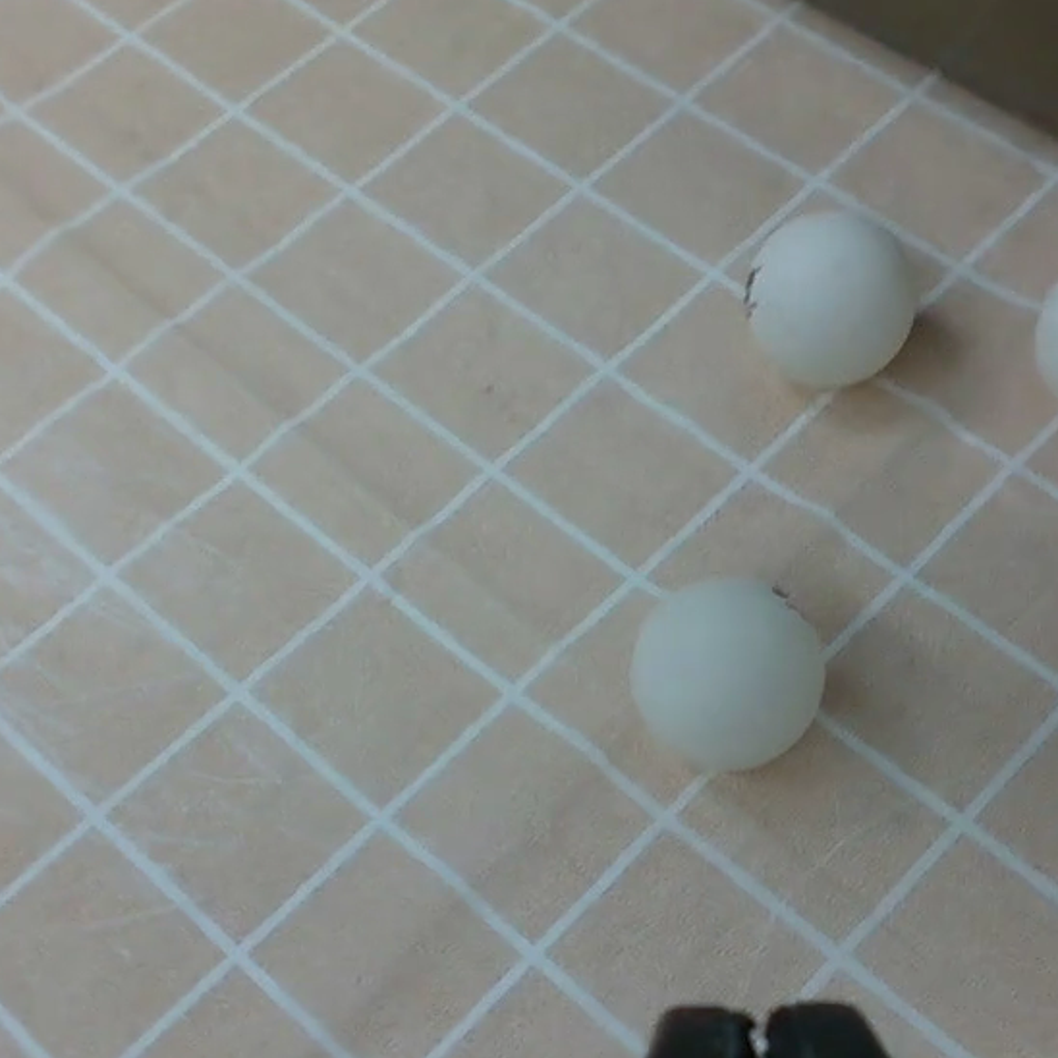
(1) Am I right that the matte white plastic ball at (728, 670) is wider than 20 millimetres?
Solution: Yes
(2) How far into the scene is the matte white plastic ball at (728, 670), counting from the camera (mm)? No need to be exact.
Solution: Approximately 346 millimetres
